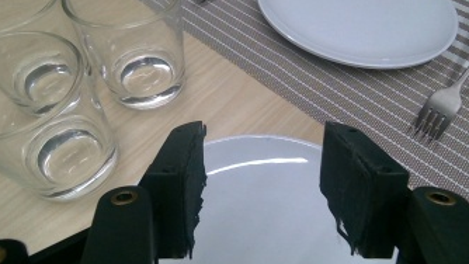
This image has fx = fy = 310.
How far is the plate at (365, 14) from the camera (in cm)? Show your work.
True size ≈ 19.3 cm
Edge pixels: (264, 16), (457, 16)
Size in pixels = 457 − 264 = 193 px
Distance = focal length × true size ÷ size in pixels = 310 × 19.3 ÷ 193 = 31.0 cm
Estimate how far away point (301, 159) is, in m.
0.205
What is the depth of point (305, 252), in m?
0.184
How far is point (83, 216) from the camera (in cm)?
19.7
